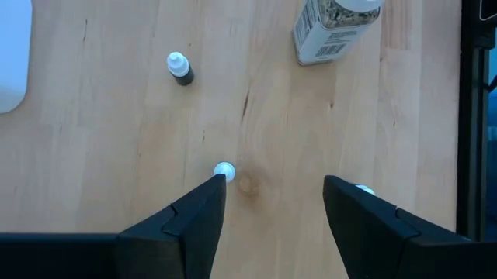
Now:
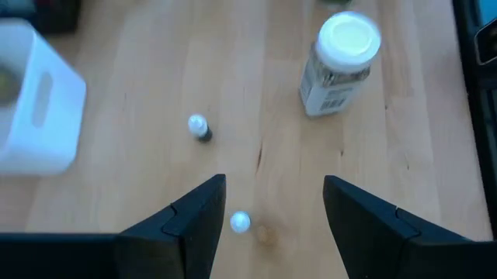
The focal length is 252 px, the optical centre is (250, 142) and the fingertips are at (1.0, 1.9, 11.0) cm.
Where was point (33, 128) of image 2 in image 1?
out of view
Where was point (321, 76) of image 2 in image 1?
[326, 14]
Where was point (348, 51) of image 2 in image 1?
out of view
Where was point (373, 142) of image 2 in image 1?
[364, 96]
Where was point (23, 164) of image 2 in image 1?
out of view
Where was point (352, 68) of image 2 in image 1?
[362, 7]
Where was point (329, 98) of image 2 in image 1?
[329, 43]
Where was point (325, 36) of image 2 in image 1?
out of view
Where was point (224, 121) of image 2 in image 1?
[207, 60]
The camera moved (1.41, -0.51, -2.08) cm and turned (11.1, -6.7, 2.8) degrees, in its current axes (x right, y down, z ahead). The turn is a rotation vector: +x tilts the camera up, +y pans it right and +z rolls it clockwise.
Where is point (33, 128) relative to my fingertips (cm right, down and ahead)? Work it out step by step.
In image 1: out of view, so can't triangulate
Estimated depth ≈ 23.1 cm
Right of the camera ≈ -20.2 cm
Down from the camera ≈ -1.3 cm
From the fingertips = (right, down, depth) - fingertips = (-20.2, -1.3, 23.1) - (1.0, 1.9, 11.0) = (-21.2, -3.2, 12.1) cm
Between the fingers? no
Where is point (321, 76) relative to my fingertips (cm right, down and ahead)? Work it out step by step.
In image 1: (326, 14)
Lens distortion: small
With the camera's turn undone = (326, 14) rotated by (-11.1, 6.7, -2.8) degrees = (347, 63)
Shift in x = 347 - 321 = 26 px
Pixels from centre = 347 - 250 = 97 px
Depth = (focal length · move right - pixels from centre · move ahead) / shift = (252 · 1.41 - 97 · (-2.08)) / 26 = (355.32 - (-201.76)) / 26 = 557.08 / 26 = 21.4 cm
Right of the camera = (x - centre x) · depth / focal length = (321 - 250) · 21.4 / 252 = 6.0 cm
Down from the camera = (y - centre y) · depth / focal length = (76 - 142) · 21.4 / 252 = -5.6 cm
From the fingertips = (right, down, depth) - fingertips = (6.0, -5.6, 21.4) - (1.0, 1.9, 11.0) = (5.0, -7.5, 10.4) cm
Between the fingers? no
